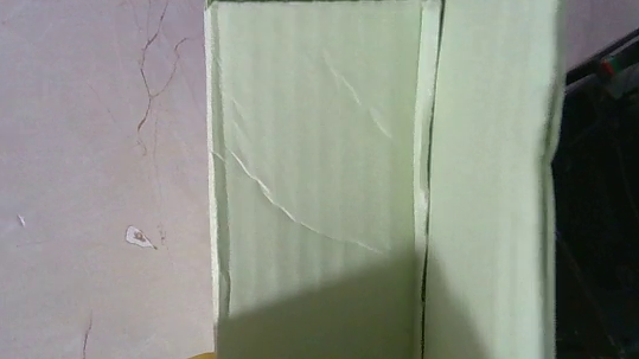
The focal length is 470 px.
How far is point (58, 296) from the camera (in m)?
0.151
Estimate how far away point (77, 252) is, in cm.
15.2
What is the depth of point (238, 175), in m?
0.073
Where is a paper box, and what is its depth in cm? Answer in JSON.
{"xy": [384, 110], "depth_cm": 7.4}
